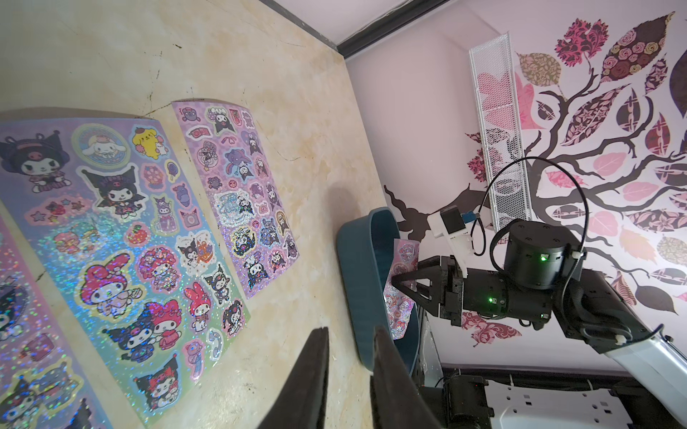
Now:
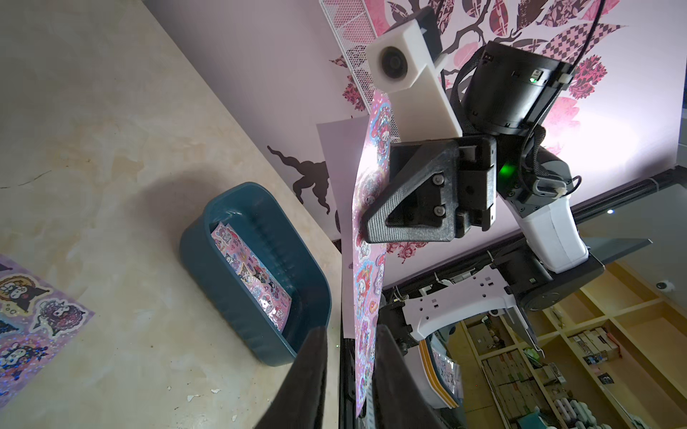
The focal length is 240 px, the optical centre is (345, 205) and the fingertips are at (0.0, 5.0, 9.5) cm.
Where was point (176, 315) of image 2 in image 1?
[327, 283]
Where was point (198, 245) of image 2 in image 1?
[356, 237]
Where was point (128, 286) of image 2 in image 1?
[313, 247]
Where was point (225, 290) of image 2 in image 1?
[361, 280]
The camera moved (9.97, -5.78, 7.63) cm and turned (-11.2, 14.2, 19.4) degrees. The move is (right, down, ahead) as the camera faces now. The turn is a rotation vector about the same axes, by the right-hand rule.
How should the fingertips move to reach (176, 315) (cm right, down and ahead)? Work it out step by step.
Same point in image 1: (327, 283)
Lens distortion: small
Corrected for the turn = (327, 283) rotated by (11.2, -14.2, -19.4) degrees = (288, 248)
Parallax in x = 288 - 176 = 112 px
Pixels from centre = 288 - 345 = -57 px
Depth = (focal length * move right - pixels from centre * move ahead) / parallax = (240 * 9.97 - (-57) * 7.63) / 112 = (2392.8 - (-434.91)) / 112 = 2827.71 / 112 = 25.2 cm
Right of the camera: about -17.8 cm
Down from the camera: about 10.9 cm
Offset = (right, down, depth) - fingertips = (-17.8, 10.9, 25.2) - (0.0, 5.0, 9.5) = (-17.8, 5.9, 15.7) cm
Between the fingers? no
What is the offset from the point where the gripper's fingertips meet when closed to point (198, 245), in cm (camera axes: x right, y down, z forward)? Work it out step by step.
Same point in image 1: (356, 237)
Lens distortion: small
Corrected for the turn = (356, 237) rotated by (11.2, -14.2, -19.4) degrees = (299, 195)
Parallax in x = 299 - 198 = 101 px
Pixels from centre = 299 - 345 = -46 px
Depth = (focal length * move right - pixels from centre * move ahead) / parallax = (240 * 9.97 - (-46) * 7.63) / 101 = (2392.8 - (-350.98)) / 101 = 2743.78 / 101 = 27.2 cm
Right of the camera: about -16.8 cm
Down from the camera: about 4.2 cm
Offset = (right, down, depth) - fingertips = (-16.8, 4.2, 27.2) - (0.0, 5.0, 9.5) = (-16.8, -0.8, 17.7) cm
Between the fingers? no
